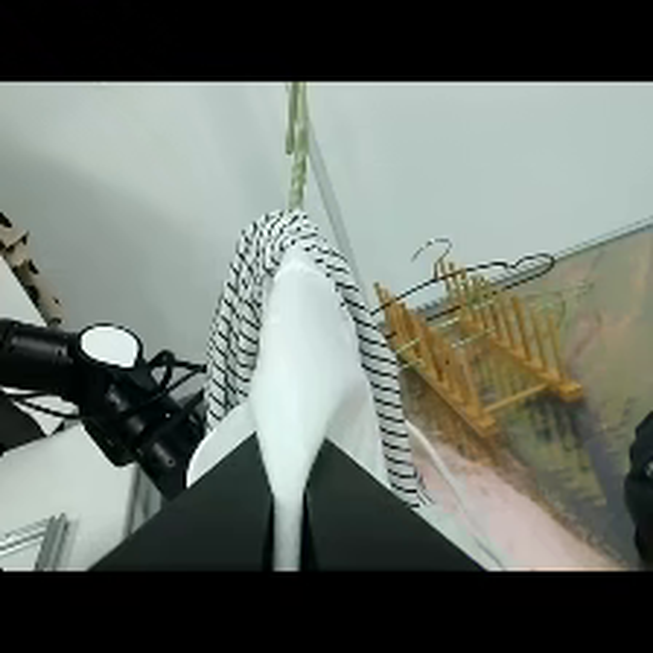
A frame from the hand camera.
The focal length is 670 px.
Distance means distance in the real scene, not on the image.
* **point (x=24, y=479) / point (x=220, y=118) distance:** 66.2 cm
* **point (x=494, y=150) / point (x=161, y=246) distance:** 57.9 cm
* **point (x=83, y=188) / point (x=403, y=164) distance:** 52.9 cm
* **point (x=403, y=164) depth value:** 110.1 cm
* **distance from camera to point (x=24, y=479):** 107.9 cm
* **point (x=83, y=188) z-depth:** 110.1 cm
* **point (x=494, y=150) camera distance:** 110.6 cm
* **point (x=74, y=435) camera depth:** 118.0 cm
